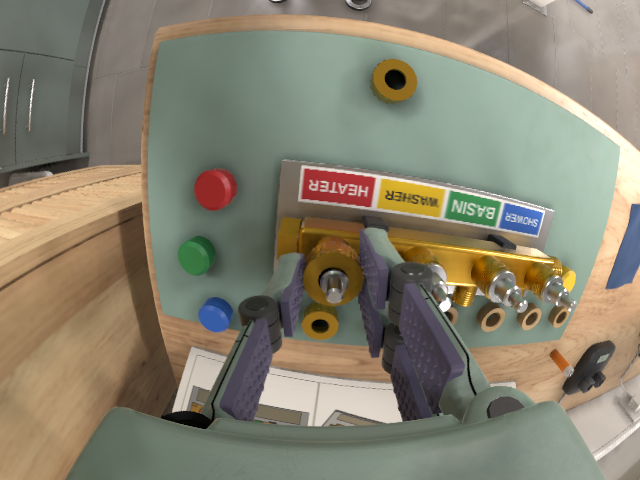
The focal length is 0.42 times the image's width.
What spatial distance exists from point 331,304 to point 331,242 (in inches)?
1.28

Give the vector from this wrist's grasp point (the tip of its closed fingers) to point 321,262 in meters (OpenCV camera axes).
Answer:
(-0.005, -0.010, 0.001)

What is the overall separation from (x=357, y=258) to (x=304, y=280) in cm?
2.9

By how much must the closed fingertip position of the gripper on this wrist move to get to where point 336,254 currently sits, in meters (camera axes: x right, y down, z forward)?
(0.002, -0.014, -0.001)

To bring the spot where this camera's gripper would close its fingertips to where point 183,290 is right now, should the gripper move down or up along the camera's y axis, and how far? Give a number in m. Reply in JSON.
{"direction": "down", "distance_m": 0.026}

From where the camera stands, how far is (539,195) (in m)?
0.185

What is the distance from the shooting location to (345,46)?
0.158m

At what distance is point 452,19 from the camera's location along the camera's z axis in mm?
705

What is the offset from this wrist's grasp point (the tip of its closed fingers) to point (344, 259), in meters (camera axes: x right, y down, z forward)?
(0.006, -0.012, 0.000)

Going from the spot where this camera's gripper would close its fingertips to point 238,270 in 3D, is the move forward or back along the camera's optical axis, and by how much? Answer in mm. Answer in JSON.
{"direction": "forward", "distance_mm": 89}

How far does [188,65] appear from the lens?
0.162m

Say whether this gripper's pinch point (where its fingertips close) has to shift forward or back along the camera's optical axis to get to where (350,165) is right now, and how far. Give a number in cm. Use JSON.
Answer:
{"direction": "forward", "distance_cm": 5.9}

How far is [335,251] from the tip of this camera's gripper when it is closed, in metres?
0.016

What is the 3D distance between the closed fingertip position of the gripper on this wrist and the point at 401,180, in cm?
9.9

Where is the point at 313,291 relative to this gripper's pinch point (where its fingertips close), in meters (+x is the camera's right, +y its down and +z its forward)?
(-0.009, 0.005, 0.006)

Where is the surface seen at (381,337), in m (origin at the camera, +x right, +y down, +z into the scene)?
(0.025, 0.040, 0.103)

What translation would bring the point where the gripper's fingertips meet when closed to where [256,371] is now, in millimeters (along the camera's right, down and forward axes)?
(-25, 18, -56)

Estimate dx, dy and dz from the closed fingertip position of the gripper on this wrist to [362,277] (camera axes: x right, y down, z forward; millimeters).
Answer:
(15, -3, 3)

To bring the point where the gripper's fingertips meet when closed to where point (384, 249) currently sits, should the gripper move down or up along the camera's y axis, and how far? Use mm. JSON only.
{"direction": "up", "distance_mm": 17}

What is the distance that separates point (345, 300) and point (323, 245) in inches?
1.21
